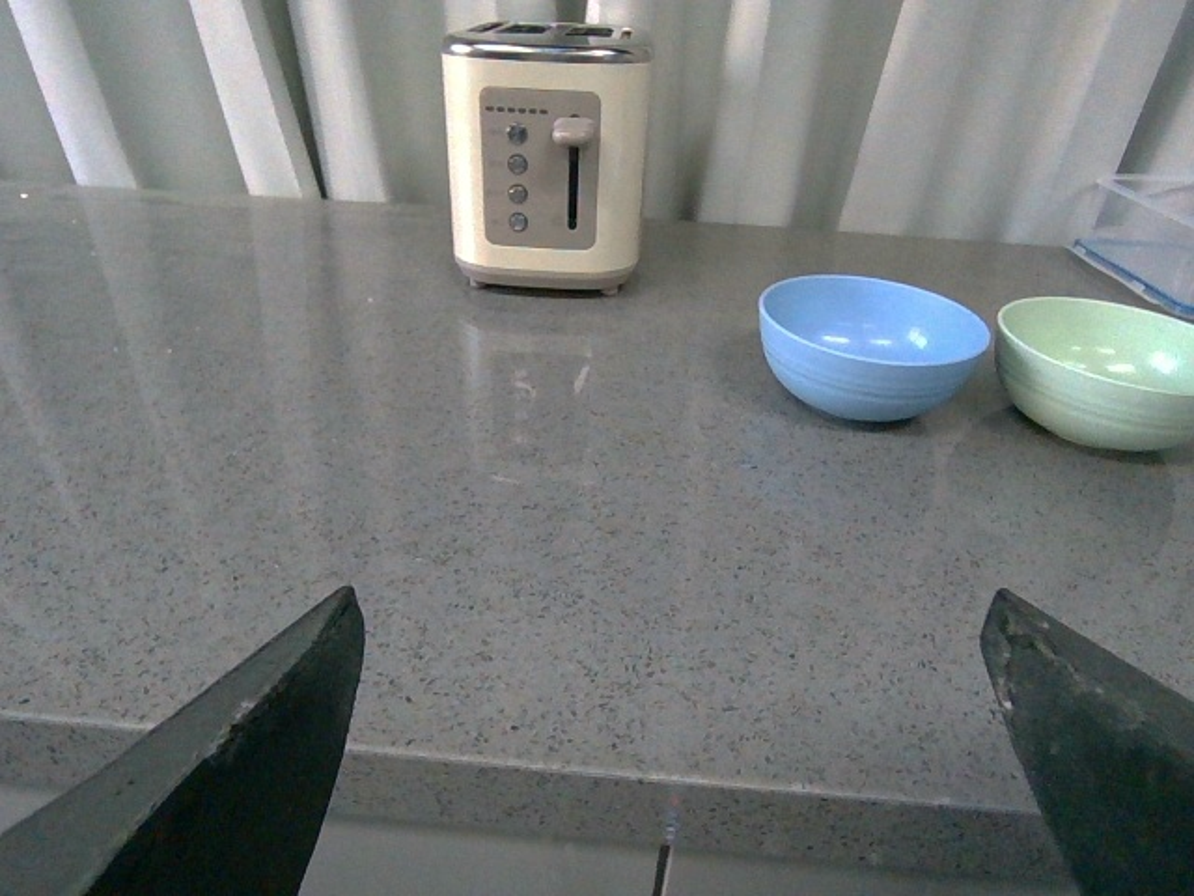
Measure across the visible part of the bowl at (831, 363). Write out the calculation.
Actual size ≈ 11.3 cm
Edge pixels: (761, 331), (973, 368)
Size in pixels = √((973 − 761)² + (368 − 331)²) = 215 px
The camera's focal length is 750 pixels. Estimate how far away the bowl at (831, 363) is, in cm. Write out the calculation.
Depth = focal length × actual size ÷ size in pixels = 750 × 11.3 ÷ 215 = 39.4 cm
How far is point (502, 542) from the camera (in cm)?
33.6
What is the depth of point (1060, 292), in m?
0.67
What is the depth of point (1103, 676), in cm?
8.0
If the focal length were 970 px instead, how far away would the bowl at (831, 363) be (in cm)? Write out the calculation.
Depth = focal length × actual size ÷ size in pixels = 970 × 11.3 ÷ 215 = 51.0 cm
